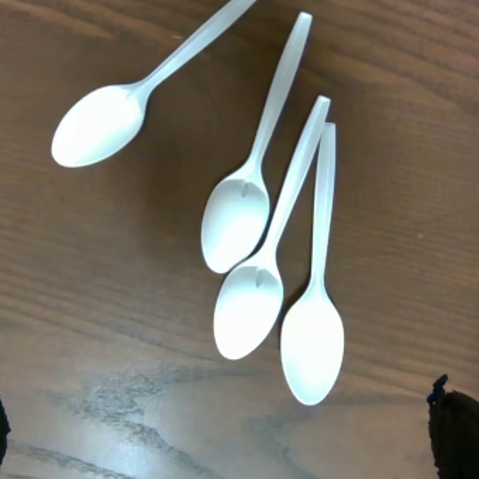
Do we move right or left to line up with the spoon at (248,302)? right
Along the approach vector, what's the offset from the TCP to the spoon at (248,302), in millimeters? 162
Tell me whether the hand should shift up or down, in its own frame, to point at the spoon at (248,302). down
